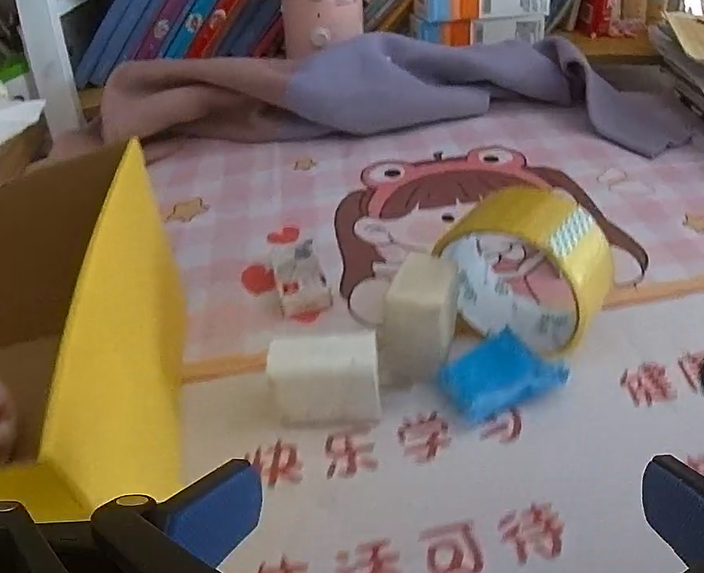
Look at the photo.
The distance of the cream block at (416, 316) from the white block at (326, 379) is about 2.1in.
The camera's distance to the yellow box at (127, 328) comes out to 9.7in.
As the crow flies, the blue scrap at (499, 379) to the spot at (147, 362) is 6.7in.
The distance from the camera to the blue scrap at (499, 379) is 11.2in.
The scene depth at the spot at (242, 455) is 11.2in.
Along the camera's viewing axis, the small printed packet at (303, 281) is 14.4in out.
